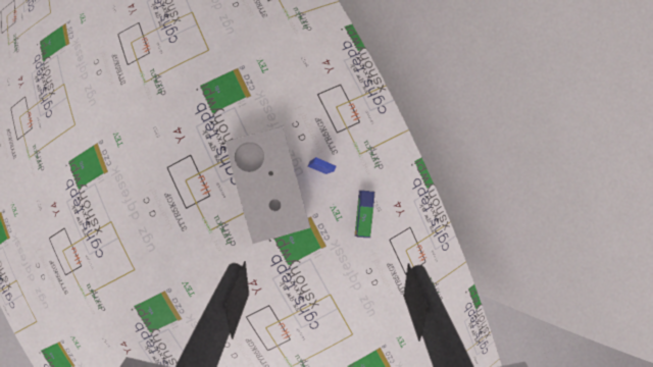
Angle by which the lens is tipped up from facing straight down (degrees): 11
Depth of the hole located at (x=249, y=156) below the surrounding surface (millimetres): 12
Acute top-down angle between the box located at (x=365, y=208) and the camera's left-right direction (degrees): 84
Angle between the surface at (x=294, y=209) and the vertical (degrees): 90
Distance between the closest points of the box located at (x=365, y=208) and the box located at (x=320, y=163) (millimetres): 49
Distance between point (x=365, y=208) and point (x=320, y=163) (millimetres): 93
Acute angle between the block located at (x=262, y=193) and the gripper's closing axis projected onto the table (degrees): 74
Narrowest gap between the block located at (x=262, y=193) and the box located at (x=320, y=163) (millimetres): 22
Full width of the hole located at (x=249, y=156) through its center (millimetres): 35
